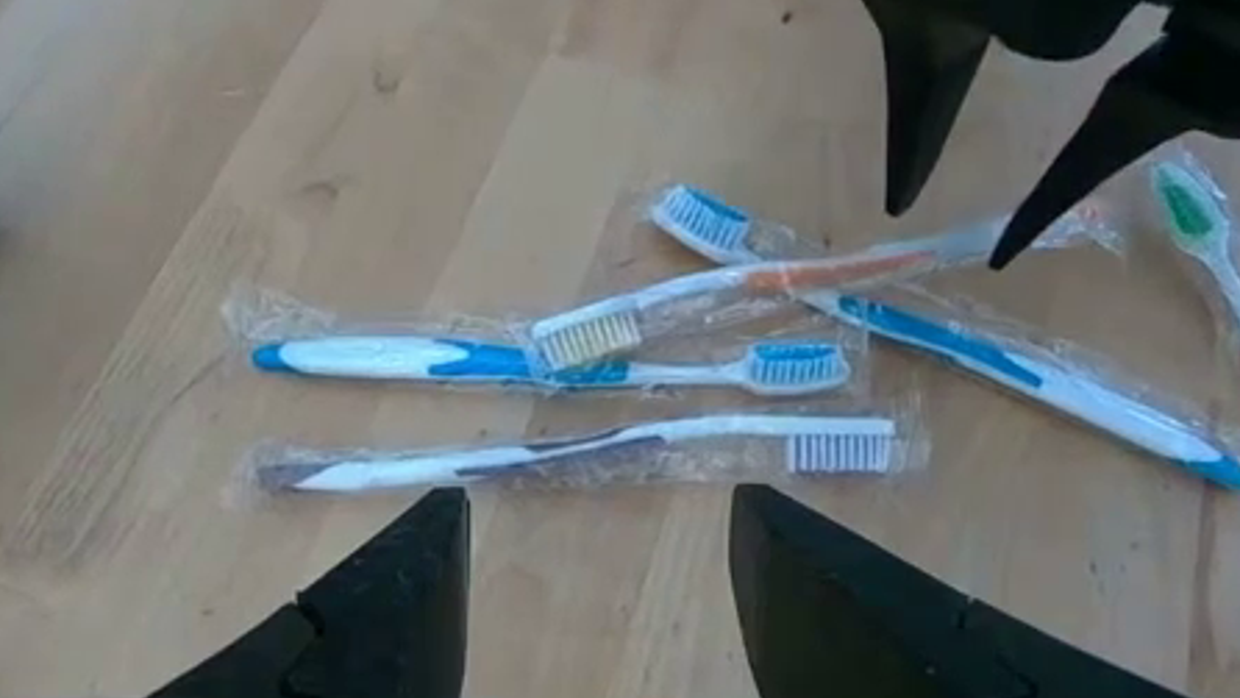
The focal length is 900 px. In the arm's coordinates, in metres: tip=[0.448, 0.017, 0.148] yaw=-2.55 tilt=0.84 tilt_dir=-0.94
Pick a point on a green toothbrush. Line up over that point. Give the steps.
Green toothbrush: at (1199, 223)
Spot straight below the gripper: (574, 692)
Gap right in the picture: about 0.196 m
Gap up in the picture: about 0.130 m
Picture right, in the arm's axes = (cos(yaw), sin(yaw)) = (cos(-2.55), sin(-2.55)) = (-0.830, -0.558)
Picture up, in the arm's axes = (-sin(yaw), cos(yaw)) = (0.558, -0.830)
Move = gap right * picture right + gap up * picture up = 0.196 * (-0.830, -0.558) + 0.130 * (0.558, -0.830) = (-0.090, -0.217) m
Target = tip + move = (0.448, 0.017) + (-0.090, -0.217) = (0.358, -0.200) m
Length of the move = sqrt((-0.090)^2 + (-0.217)^2) = 0.235 m
Lined up already (within 0.02 m)? 0.235 >= 0.02, so no
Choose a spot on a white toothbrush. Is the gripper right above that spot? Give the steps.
White toothbrush: at (710, 229)
Spot straight below the gripper: (574, 692)
Gap right in the picture: about 0.048 m
Gap up in the picture: about 0.139 m
Picture right, in the arm's axes = (cos(yaw), sin(yaw)) = (cos(-2.55), sin(-2.55)) = (-0.830, -0.558)
Picture up, in the arm's axes = (-sin(yaw), cos(yaw)) = (0.558, -0.830)
Move = gap right * picture right + gap up * picture up = 0.048 * (-0.830, -0.558) + 0.139 * (0.558, -0.830) = (0.038, -0.142) m
Target = tip + move = (0.448, 0.017) + (0.038, -0.142) = (0.486, -0.125) m
Length of the move = sqrt(0.038^2 + (-0.142)^2) = 0.147 m
Lined up (within 0.02 m)? 0.147 >= 0.02, so no
